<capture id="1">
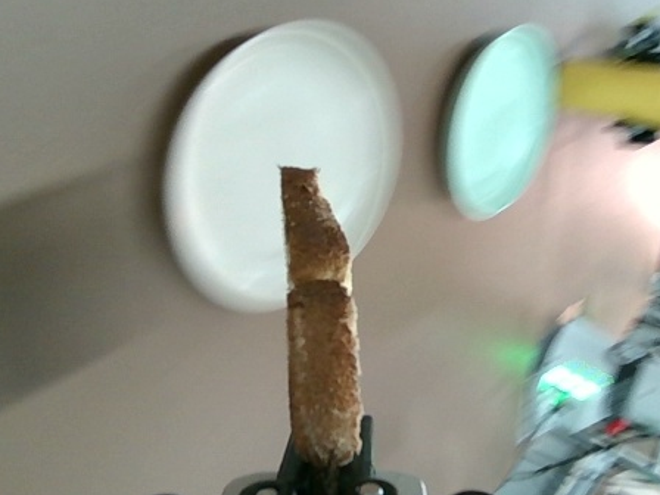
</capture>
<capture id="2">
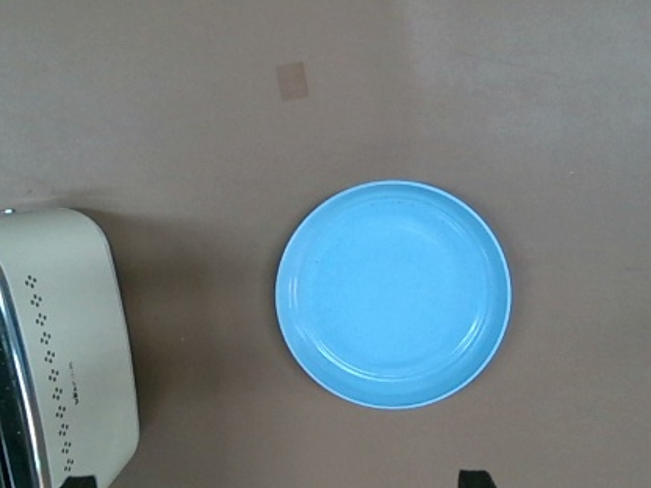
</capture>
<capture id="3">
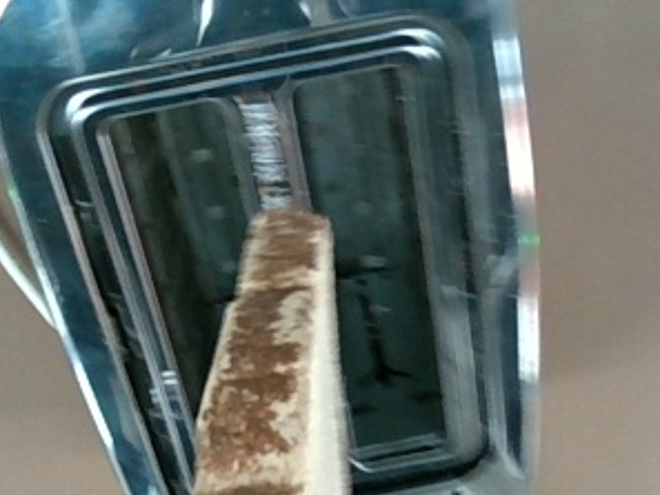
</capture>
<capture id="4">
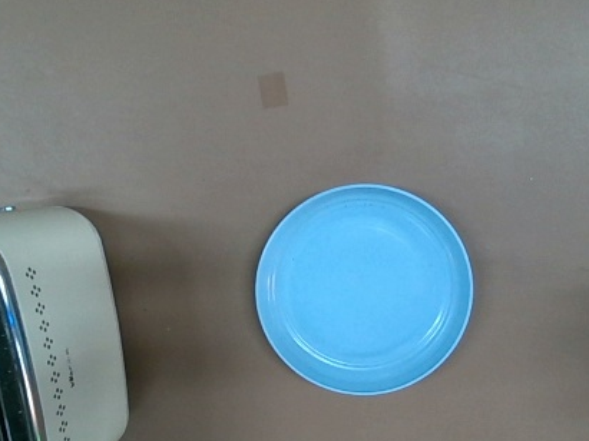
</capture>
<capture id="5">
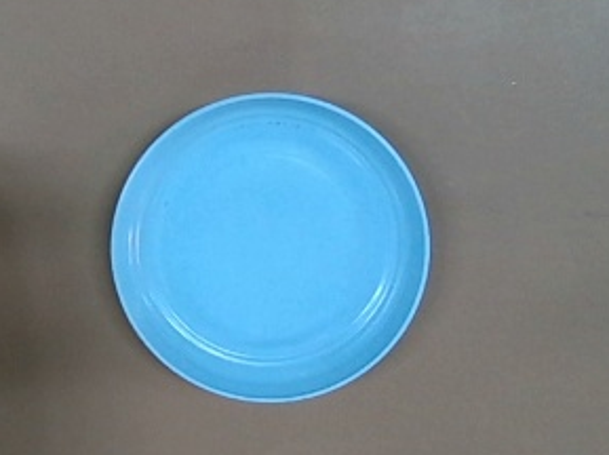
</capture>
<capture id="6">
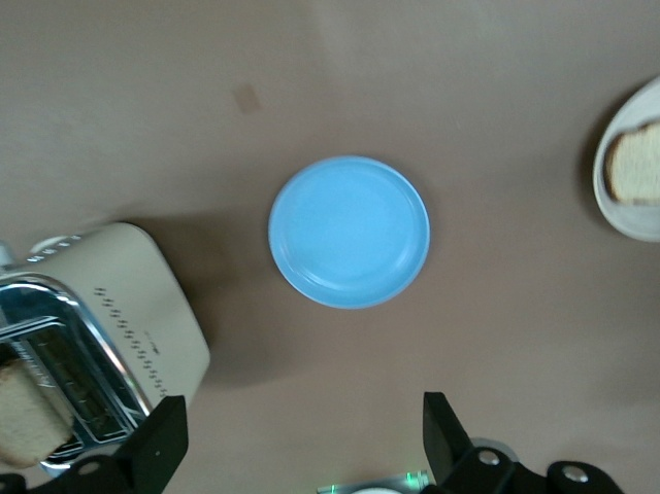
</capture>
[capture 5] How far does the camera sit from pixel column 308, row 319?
I'd estimate 54.2 centimetres.

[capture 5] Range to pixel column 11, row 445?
Approximately 54.8 centimetres.

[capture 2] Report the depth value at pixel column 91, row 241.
Maybe 50.1 centimetres.

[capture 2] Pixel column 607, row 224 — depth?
51.9 centimetres.

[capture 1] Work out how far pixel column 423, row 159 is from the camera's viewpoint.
Estimated at 55.8 centimetres.

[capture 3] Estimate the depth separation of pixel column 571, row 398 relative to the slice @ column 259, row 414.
Pixel column 571, row 398 is 37.8 centimetres farther back.

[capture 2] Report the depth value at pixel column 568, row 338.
Somewhere near 53.4 centimetres.

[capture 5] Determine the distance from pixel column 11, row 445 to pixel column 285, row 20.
roughly 34.3 centimetres

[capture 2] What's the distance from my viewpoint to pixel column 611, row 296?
Maybe 52.6 centimetres.

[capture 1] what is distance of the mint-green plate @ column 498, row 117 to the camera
It's about 62.8 centimetres away.

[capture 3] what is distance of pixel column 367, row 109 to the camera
25.5 centimetres, roughly.

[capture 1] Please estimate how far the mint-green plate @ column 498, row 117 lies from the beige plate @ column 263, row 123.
Approximately 33.6 centimetres.

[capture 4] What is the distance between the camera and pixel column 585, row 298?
I'd estimate 51.8 centimetres.

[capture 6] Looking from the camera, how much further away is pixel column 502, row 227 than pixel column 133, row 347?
That's about 10.4 centimetres.

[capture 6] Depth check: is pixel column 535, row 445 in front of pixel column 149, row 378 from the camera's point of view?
No.

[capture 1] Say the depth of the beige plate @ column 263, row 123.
Somewhere near 39.7 centimetres.

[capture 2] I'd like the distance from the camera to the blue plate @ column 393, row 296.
I'd say 53.0 centimetres.

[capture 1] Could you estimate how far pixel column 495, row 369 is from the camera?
Pixel column 495, row 369 sits about 85.2 centimetres away.

